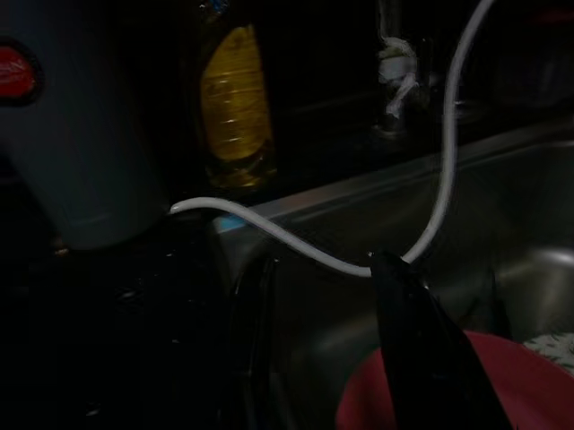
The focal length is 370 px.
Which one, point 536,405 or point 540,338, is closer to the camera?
point 536,405

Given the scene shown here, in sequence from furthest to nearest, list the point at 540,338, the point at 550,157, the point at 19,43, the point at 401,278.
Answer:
the point at 550,157 > the point at 540,338 > the point at 19,43 > the point at 401,278

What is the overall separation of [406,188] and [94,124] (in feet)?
1.089

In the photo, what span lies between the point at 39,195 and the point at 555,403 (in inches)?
16.54

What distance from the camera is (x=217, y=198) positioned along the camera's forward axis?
1.241 feet

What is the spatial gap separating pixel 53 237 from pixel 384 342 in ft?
1.253

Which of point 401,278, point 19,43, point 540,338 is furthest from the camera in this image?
point 540,338

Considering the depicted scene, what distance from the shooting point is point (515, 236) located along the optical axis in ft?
1.729

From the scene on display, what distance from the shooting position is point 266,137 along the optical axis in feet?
1.354

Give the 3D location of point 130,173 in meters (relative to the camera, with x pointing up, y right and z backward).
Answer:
(0.036, -0.141, -0.321)

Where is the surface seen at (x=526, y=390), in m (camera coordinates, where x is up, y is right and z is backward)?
(-0.126, 0.167, -0.258)

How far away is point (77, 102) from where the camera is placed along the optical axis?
27.6cm

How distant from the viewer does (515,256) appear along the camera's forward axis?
1.747ft

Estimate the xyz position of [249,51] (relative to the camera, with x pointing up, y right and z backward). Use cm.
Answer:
(16.4, -4.1, -36.7)

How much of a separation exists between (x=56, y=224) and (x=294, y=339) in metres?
0.278

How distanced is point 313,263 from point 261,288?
325 mm

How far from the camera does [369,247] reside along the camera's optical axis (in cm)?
44.9

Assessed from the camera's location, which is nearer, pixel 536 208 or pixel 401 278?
pixel 401 278

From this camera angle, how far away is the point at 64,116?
27.4 centimetres

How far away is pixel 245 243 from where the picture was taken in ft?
1.225

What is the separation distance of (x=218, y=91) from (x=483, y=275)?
17.34 inches

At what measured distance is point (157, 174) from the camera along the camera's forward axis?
0.356 metres

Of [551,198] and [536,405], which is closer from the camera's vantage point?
[536,405]
